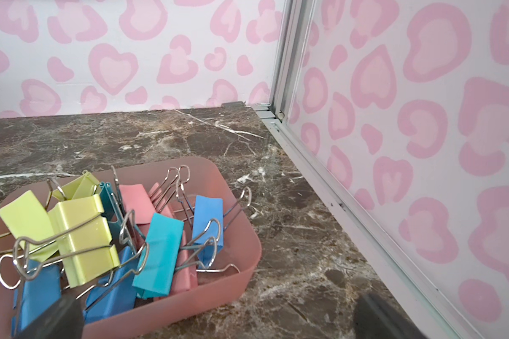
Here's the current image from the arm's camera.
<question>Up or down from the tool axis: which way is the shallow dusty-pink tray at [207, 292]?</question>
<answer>Down</answer>
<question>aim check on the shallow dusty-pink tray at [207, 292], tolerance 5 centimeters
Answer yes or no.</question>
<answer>No</answer>
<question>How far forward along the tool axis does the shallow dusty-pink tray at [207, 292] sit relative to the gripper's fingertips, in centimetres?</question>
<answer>6.5 centimeters</answer>
